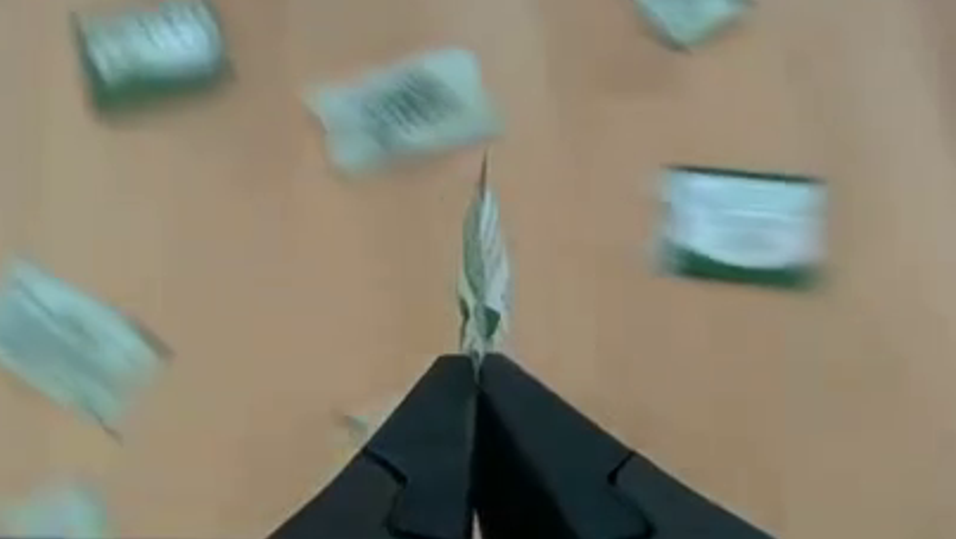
> Judging by the image, how wide do you think the pale green packet @ column 411, row 110 is in mm? Reply in plain English.
36 mm, roughly.
